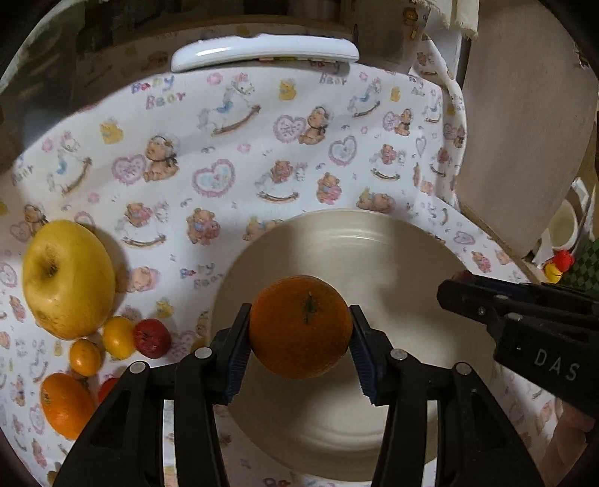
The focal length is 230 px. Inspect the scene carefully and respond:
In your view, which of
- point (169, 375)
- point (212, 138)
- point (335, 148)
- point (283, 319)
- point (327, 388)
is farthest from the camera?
point (335, 148)

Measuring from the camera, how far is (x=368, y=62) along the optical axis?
0.596 feet

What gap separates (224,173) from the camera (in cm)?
17.4

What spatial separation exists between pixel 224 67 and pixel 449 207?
335 mm

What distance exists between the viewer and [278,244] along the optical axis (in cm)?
17.0

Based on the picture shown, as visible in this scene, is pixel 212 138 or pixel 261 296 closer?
pixel 261 296

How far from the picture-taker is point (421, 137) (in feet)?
0.826

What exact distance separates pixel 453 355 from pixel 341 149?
0.213 meters

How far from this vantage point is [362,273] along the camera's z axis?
0.571ft

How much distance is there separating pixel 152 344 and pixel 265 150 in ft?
0.552

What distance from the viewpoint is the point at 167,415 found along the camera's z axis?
0.101m

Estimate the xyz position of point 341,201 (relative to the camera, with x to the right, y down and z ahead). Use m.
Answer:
(0.047, -0.053, 0.245)

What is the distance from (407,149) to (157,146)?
266mm

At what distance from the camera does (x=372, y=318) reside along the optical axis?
150mm

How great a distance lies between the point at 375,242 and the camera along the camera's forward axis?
188 mm

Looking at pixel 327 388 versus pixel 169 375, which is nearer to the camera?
pixel 169 375

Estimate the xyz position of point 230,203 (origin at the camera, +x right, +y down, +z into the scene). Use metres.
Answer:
(-0.060, -0.041, 0.195)
